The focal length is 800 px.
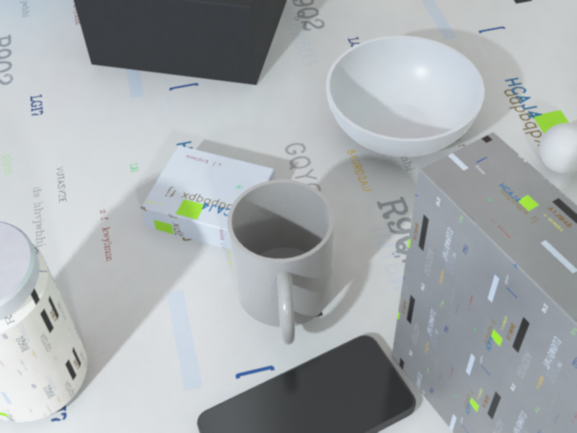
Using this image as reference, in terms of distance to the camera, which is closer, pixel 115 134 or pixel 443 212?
pixel 443 212

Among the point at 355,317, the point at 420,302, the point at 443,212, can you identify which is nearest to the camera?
the point at 443,212

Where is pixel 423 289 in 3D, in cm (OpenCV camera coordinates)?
(8.3, 4.5, 48.7)

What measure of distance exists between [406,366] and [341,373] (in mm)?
46

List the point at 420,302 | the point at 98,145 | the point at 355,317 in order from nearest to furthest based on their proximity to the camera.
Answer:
the point at 420,302, the point at 355,317, the point at 98,145

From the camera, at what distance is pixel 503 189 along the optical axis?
1.367ft

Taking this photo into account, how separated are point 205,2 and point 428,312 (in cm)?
36.8

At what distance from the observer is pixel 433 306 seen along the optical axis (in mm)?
485

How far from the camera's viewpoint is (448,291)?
0.460 metres

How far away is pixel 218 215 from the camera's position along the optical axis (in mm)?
639

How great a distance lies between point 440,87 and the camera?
2.432 ft

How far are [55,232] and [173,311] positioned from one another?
0.435 feet

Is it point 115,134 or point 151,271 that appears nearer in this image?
point 151,271

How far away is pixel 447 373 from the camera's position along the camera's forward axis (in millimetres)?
510

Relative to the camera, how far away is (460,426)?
0.530m

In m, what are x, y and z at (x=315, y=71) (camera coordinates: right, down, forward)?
(0.027, -0.143, 0.787)

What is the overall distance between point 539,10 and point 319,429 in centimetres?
52.7

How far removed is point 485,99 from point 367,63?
0.386ft

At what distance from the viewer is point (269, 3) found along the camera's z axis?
77.8 centimetres

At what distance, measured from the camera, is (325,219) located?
583 mm

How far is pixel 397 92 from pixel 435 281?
0.326 meters

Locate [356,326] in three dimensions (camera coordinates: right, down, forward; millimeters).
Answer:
(51, 83, 601)

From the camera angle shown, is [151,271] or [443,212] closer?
[443,212]
